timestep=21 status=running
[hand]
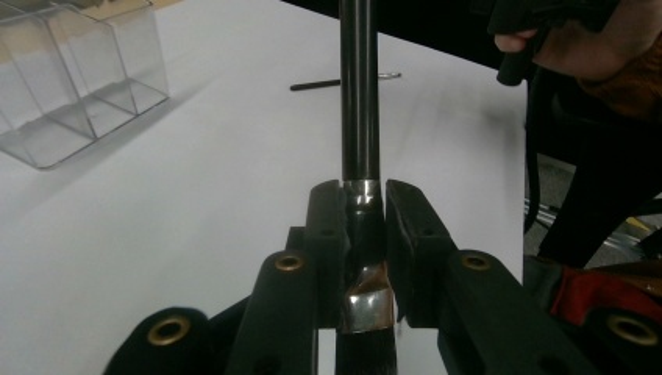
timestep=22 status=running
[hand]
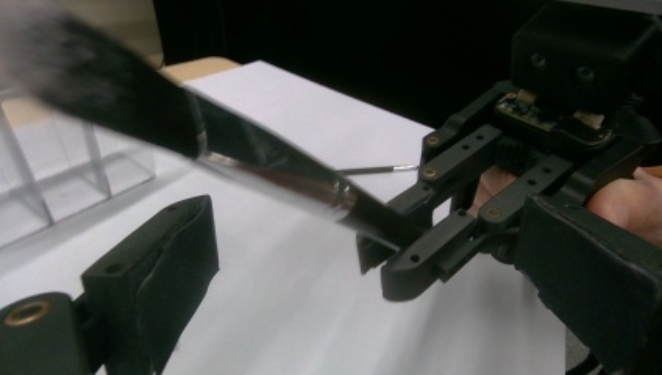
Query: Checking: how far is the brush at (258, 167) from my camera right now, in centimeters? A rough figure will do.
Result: Approximately 6 cm.
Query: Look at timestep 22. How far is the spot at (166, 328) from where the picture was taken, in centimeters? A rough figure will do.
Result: Close to 7 cm.
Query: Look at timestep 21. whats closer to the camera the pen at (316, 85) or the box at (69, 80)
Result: Closer: the box
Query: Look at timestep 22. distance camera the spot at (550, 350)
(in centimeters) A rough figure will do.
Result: Roughly 23 cm.
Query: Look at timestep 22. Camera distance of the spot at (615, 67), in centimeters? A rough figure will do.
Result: 12 cm, roughly.
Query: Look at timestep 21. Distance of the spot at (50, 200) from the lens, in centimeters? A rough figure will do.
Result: The depth is 23 cm.
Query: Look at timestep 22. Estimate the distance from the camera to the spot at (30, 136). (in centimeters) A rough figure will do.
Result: It's 20 cm away.
